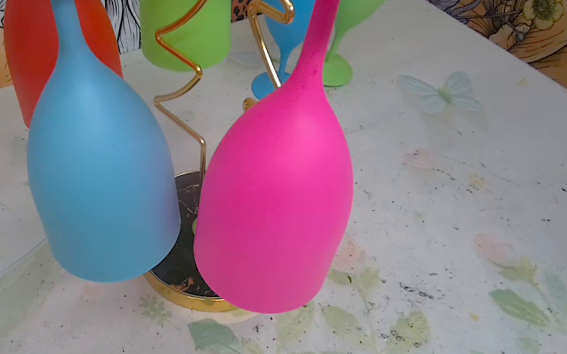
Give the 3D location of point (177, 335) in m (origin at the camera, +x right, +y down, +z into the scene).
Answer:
(-0.096, 0.133, 0.355)

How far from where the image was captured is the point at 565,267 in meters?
0.489

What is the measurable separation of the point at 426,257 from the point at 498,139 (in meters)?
0.224

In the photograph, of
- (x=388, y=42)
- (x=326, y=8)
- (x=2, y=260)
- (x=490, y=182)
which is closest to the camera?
(x=326, y=8)

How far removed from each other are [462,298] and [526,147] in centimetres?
25.4

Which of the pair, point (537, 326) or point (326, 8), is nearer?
point (326, 8)

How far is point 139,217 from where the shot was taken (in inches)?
8.26

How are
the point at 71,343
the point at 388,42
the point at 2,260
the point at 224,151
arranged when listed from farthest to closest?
1. the point at 388,42
2. the point at 2,260
3. the point at 71,343
4. the point at 224,151

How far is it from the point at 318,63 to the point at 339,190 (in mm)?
54

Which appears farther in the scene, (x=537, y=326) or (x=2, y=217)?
(x=537, y=326)

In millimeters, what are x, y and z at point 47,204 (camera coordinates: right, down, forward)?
(-119, 12, 192)

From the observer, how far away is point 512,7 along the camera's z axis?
32.48 inches

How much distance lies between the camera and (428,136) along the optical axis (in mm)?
597

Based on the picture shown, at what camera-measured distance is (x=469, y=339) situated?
0.411 metres

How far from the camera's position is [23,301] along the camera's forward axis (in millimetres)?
344

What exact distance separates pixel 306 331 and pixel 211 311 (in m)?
0.089

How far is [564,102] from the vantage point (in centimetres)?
68.8

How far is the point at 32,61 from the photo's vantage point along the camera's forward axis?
260 mm

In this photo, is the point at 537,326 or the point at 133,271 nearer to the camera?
the point at 133,271

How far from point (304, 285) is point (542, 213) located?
1.329 ft

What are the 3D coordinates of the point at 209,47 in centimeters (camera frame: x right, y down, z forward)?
(-6.6, -10.2, 36.9)

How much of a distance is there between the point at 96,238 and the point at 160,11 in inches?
8.08

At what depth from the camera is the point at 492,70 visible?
722 mm
